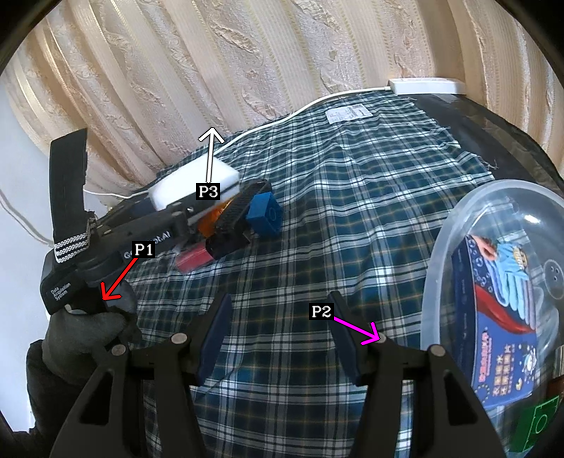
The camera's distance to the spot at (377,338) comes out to 7.4 centimeters.
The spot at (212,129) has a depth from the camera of 45.3 centimeters.
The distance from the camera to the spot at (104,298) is 10.5 centimeters.
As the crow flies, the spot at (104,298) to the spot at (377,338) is 15.8 centimeters.
